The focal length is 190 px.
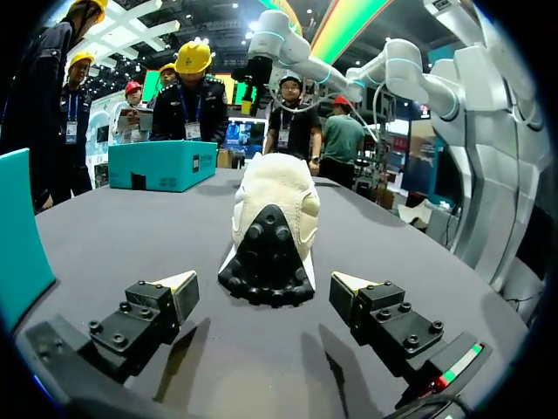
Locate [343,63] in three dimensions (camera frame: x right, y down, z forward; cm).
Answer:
(198.3, -414.0, 374.5)

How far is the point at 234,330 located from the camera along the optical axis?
114 millimetres

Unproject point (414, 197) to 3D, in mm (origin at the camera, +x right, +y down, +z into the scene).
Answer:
(2848, -229, 2920)

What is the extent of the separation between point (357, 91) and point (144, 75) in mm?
7142

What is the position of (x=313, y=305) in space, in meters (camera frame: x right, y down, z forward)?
(0.036, 0.087, 0.149)

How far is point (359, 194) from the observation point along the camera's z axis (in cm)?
268.3

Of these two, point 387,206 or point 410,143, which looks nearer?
point 387,206

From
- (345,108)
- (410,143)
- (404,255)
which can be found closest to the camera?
(404,255)

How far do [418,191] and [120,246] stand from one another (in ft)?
14.190

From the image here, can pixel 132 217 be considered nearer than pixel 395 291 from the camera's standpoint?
No

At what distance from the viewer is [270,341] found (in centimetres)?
10.8

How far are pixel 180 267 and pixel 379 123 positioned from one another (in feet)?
10.210

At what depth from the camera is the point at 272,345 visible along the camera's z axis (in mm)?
105

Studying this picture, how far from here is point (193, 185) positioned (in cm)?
53.8

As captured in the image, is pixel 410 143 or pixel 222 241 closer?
pixel 222 241

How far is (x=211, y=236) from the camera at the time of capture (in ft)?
0.841

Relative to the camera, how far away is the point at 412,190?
10.682 ft

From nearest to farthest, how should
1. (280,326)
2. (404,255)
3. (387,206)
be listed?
(280,326) → (404,255) → (387,206)

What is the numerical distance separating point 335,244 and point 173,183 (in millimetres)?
422

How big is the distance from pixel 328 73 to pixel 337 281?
0.777 m

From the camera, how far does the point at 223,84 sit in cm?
102.8

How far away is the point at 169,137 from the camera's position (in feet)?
3.327

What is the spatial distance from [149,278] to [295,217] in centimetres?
15.5
